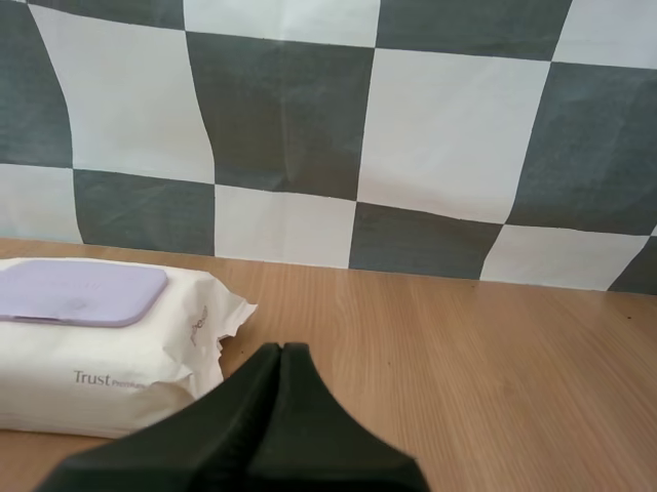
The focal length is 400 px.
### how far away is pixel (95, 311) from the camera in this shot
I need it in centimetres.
23.8 centimetres.

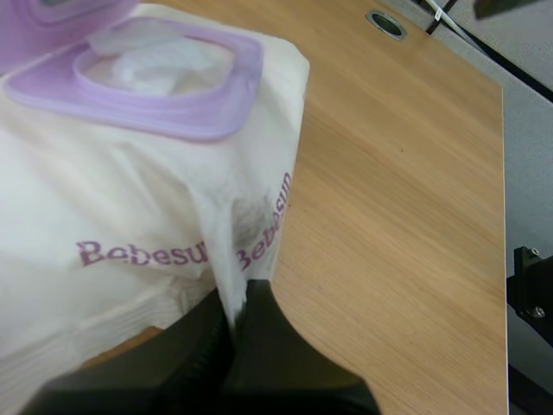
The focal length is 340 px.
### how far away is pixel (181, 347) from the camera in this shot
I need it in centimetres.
7.2 centimetres.

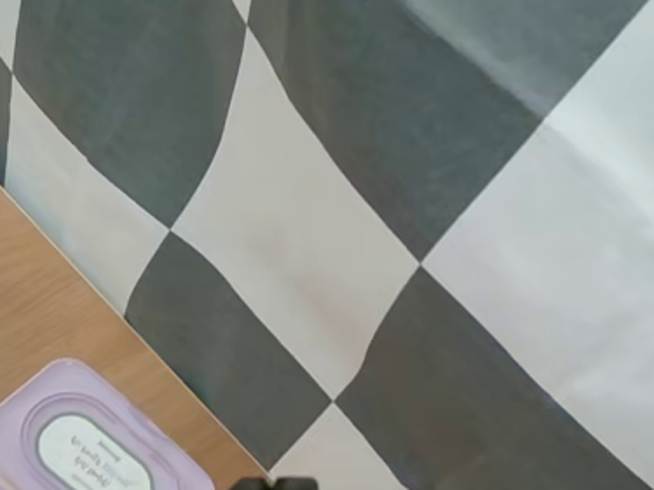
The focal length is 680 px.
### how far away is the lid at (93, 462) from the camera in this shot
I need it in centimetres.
32.3 centimetres.

